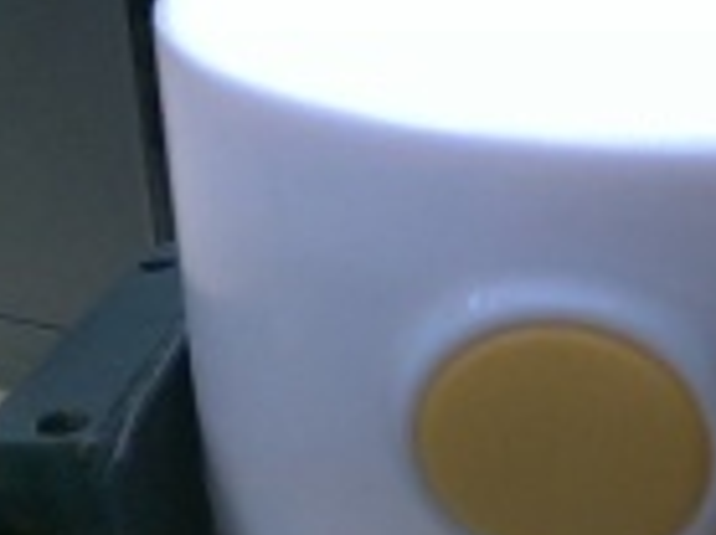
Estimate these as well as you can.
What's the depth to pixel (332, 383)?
66 millimetres
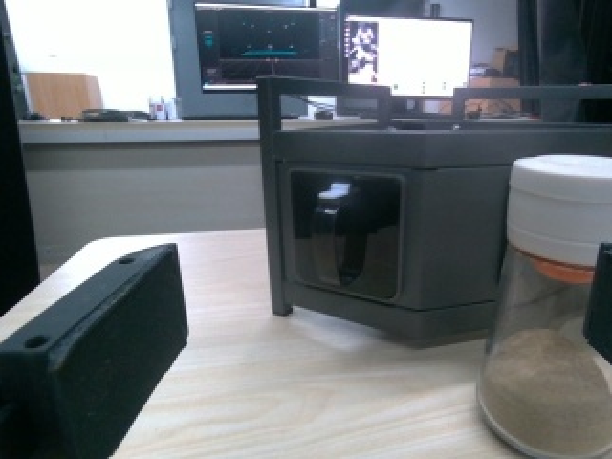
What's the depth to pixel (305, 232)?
301 millimetres
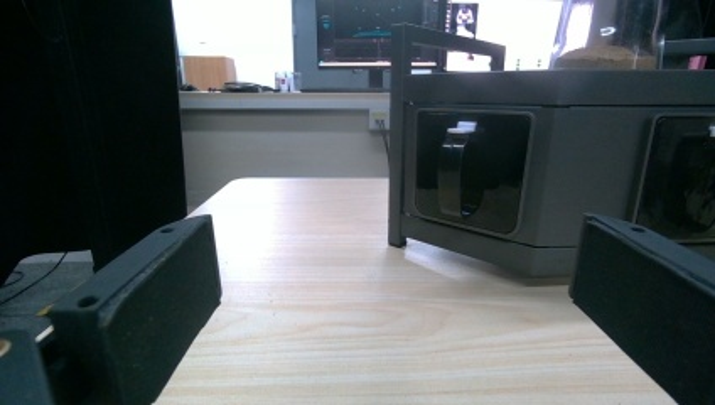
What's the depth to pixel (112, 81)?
1197 millimetres
